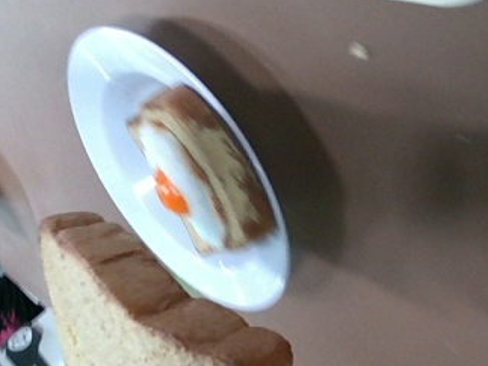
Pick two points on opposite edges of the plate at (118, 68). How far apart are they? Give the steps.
Physical span ≈ 21.3 cm
Edge pixels: (88, 32), (269, 305)
Span in the image = √((269 - 88)² + (305 - 32)²) = 328 px
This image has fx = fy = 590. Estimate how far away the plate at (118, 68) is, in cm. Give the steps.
Depth = focal length × physical span / span in the image = 590 × 21.3 / 328 = 38.3 cm
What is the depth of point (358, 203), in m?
0.333
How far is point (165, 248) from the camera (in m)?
0.495
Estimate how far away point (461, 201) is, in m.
0.279
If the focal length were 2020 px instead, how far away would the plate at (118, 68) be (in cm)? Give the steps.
Depth = focal length × physical span / span in the image = 2020 × 21.3 / 328 = 131.2 cm
